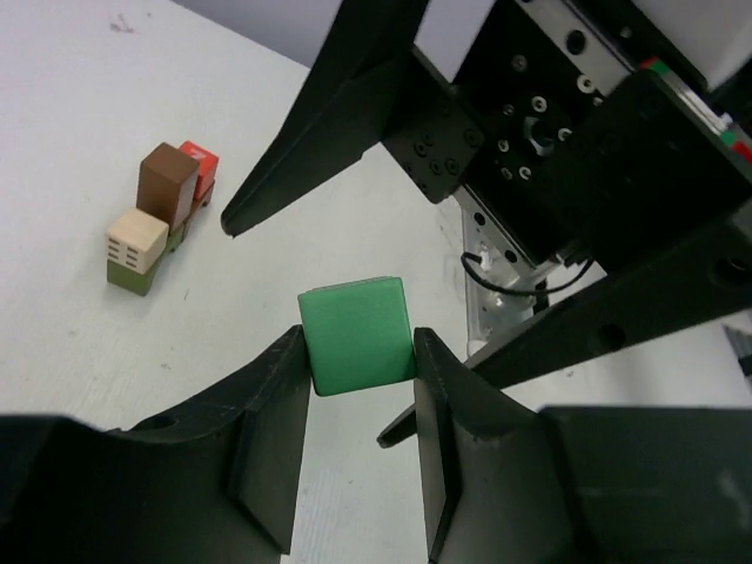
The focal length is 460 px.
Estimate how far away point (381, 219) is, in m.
0.530
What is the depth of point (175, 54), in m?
0.521
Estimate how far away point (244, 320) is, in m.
0.384
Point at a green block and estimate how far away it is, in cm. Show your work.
Position in the image: (355, 334)
Edge pixels: (348, 282), (368, 388)
Size in pixels = sqrt((368 - 348)**2 + (388 - 282)**2) = 108 px
Actual size ~ 3.5 cm
Distance = focal length * actual size / size in pixels = 460 * 3.5 / 108 = 14.9 cm
